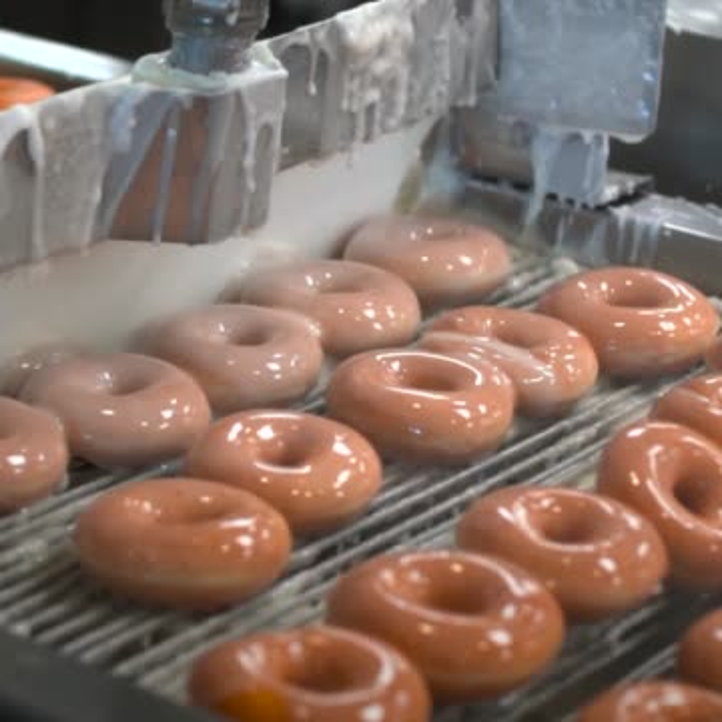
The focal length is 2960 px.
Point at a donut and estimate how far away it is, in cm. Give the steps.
Position in the image: (454, 618)
Opposite edges: (335, 586), (558, 648)
Span in pixels = √((558 - 335)² + (648 - 586)²) = 231 px
Physical span ≈ 8.8 cm
Distance from the camera = focal length × physical span / span in pixels = 2960 × 8.8 / 231 = 112.8 cm
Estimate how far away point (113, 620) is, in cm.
116.6
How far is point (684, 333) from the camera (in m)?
1.39
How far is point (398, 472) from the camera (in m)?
1.29
